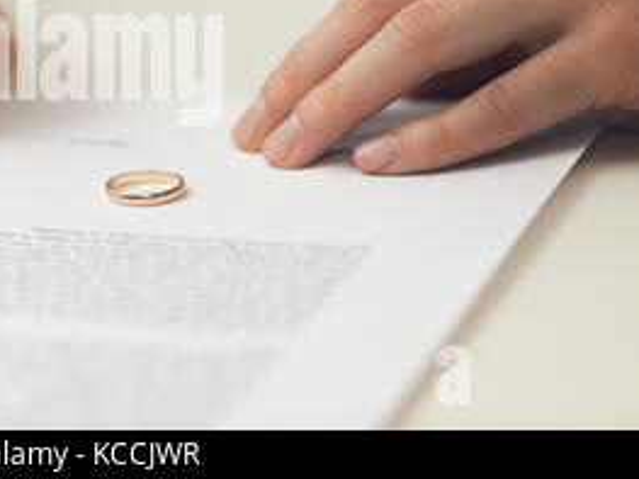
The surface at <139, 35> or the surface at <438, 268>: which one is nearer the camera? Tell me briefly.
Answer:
Going with the surface at <438, 268>.
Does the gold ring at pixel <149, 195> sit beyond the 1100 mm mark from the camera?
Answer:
No
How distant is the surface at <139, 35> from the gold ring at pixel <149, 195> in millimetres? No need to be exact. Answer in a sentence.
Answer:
It comes to 128 mm.
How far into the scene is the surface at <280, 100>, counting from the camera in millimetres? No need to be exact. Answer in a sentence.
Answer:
The surface at <280, 100> sits about 593 mm away.
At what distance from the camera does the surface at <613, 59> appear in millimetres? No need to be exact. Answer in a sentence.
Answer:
It's 577 mm away.
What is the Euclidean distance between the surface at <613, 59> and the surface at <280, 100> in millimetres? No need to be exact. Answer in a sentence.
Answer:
That's roughly 84 mm.
